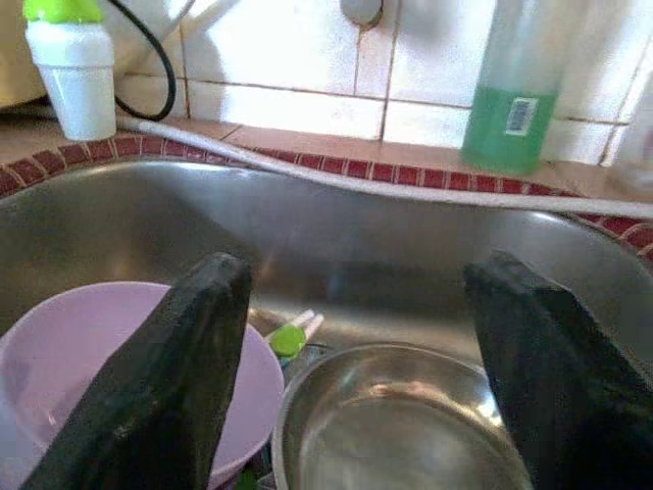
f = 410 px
**For this image, determine the depth of point <405, 160>.**
33.6 cm

**Which is farther from the spot the photo was taken from, point <285, 100> or point <29, 26>?**
Point <285, 100>

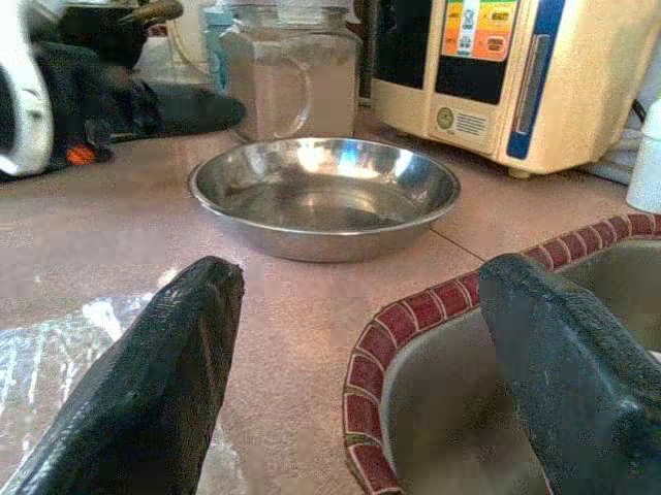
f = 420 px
**For this image, determine the depth of point <125, 238>.**
26.6 cm

**Which is farther from the spot the photo was taken from, point <178, 394> or point <517, 324>?**
Point <517, 324>

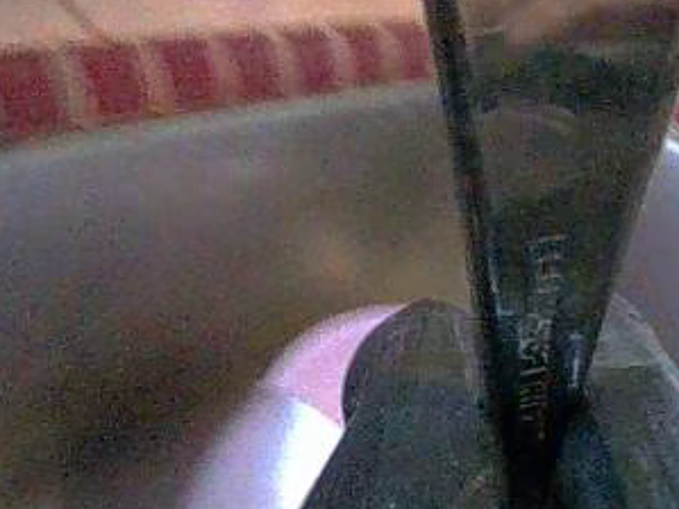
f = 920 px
**For this image, determine the depth of point <455, 107>.**
5.6 cm

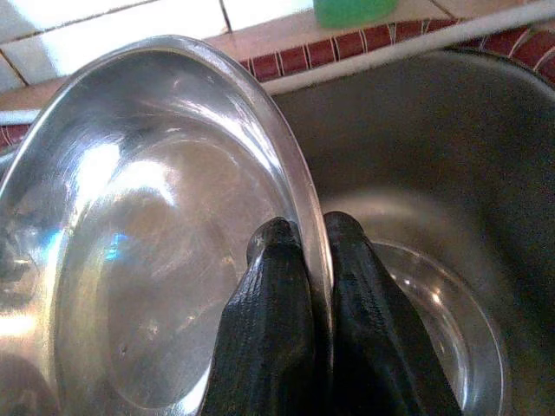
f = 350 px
**For this image, determine the depth of point <469, 222>.**
26.6 cm

